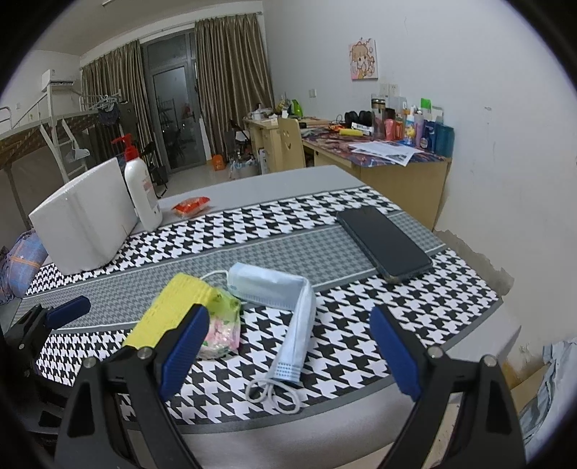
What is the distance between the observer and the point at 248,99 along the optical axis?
304.7 cm

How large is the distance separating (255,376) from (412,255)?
230 millimetres

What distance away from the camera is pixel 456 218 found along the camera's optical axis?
821 mm

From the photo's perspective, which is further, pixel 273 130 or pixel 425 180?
pixel 273 130

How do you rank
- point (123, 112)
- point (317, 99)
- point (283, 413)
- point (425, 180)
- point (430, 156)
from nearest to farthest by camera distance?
point (283, 413), point (430, 156), point (425, 180), point (317, 99), point (123, 112)

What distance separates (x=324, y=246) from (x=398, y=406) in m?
0.22

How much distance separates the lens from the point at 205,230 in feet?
1.19

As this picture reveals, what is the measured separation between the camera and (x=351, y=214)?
1.120ft

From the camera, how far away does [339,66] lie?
1.27m

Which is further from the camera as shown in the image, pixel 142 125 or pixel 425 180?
pixel 142 125

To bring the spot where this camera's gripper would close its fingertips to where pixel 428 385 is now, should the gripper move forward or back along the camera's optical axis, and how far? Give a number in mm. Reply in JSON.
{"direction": "back", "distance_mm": 77}

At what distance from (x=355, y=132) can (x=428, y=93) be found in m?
0.46

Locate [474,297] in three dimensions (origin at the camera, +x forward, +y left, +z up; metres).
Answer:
(0.199, -0.232, -0.064)

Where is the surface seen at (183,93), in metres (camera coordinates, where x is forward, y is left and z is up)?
(2.763, 1.778, 2.571)

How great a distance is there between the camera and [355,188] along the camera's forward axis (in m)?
0.46

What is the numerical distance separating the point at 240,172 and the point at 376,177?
2.07 meters

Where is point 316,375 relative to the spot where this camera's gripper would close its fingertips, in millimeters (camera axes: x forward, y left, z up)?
(34, -22, -73)

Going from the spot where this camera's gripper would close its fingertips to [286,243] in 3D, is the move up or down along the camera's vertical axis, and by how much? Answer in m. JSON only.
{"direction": "up", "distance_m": 0.040}

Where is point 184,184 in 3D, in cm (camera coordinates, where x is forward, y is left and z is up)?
(285.6, 150.9, 88.7)

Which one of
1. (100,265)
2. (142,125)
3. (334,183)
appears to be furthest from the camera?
(142,125)

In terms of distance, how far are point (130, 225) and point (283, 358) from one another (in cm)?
43.0

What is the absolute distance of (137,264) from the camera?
0.988 feet

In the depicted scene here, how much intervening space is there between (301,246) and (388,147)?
0.74 m

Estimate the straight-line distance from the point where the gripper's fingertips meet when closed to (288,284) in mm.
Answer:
69

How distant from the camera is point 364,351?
0.578 feet

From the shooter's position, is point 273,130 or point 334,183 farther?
point 273,130

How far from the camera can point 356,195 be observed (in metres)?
0.43
